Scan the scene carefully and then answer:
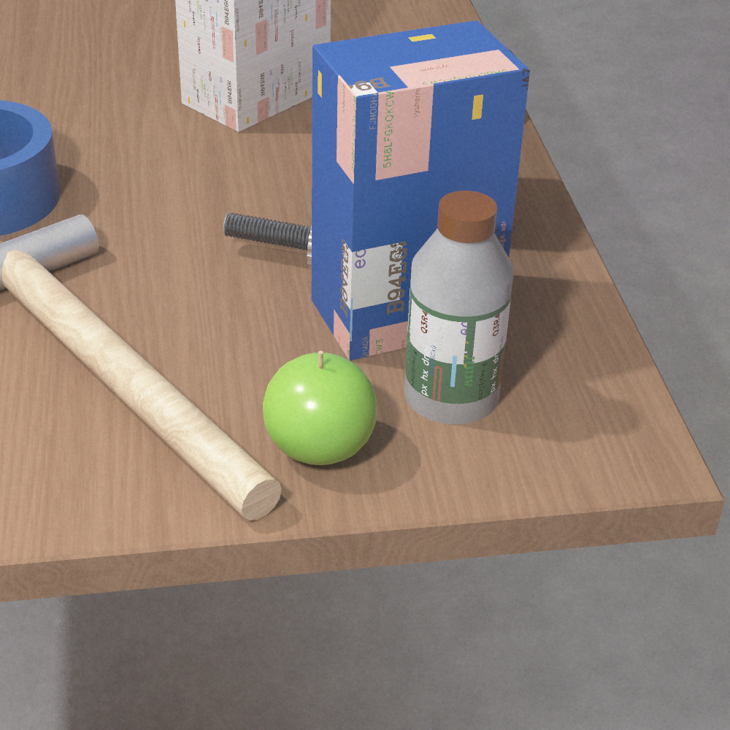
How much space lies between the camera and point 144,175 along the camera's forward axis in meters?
0.959

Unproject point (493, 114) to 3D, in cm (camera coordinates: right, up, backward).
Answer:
(6.9, 13.4, -73.4)

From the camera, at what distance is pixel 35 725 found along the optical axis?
1.387 metres

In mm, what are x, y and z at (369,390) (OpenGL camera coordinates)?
(2, -13, -714)

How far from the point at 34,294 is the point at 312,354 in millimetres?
192

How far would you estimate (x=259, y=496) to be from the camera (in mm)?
688

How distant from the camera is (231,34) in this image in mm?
964

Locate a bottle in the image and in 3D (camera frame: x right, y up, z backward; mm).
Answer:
(458, 314), at (49, 26, -713)

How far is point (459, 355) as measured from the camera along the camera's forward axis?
73.0cm

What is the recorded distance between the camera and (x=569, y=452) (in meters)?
0.745

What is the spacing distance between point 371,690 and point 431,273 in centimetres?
81.9

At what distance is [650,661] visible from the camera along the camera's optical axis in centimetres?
147.2

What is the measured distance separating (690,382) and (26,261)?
1.210 metres

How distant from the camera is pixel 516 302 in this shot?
852 mm

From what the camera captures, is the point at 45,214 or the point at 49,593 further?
the point at 45,214

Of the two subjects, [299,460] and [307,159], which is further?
[307,159]

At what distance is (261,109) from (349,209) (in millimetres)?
303

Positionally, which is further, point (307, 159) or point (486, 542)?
point (307, 159)
